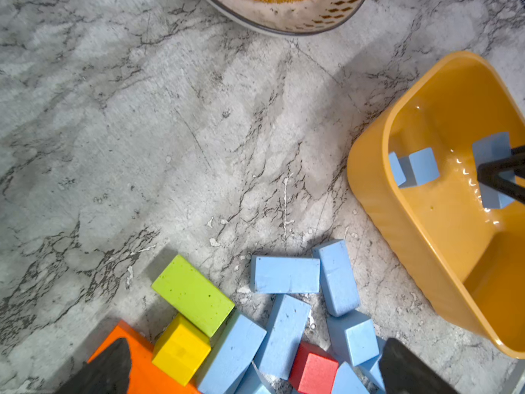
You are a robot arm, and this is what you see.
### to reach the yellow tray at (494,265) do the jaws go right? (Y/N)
Y

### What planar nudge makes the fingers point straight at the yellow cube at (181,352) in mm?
Approximately 48 millimeters to the left and 74 millimeters down.

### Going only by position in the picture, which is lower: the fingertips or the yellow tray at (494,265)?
In the picture, the fingertips appear lower than the yellow tray at (494,265).

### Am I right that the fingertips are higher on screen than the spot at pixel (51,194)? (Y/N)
N.

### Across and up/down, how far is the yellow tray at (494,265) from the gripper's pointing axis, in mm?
The sideways and vertical offset from the gripper's axis to the yellow tray at (494,265) is 277 millimeters to the right and 99 millimeters down.

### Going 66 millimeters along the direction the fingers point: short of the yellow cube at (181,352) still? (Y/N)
N

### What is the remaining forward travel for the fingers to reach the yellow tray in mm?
Around 166 millimeters forward.

